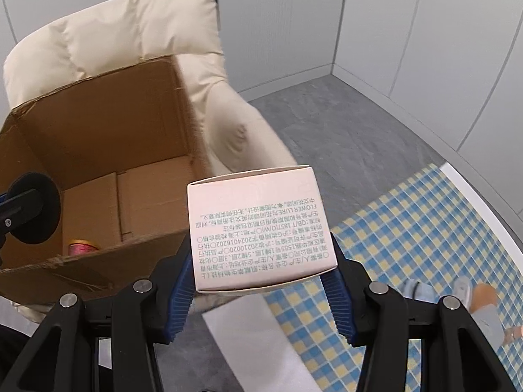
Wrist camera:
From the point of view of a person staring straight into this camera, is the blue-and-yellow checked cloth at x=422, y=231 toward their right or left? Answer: left
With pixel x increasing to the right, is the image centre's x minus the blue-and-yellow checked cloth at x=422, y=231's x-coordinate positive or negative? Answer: negative
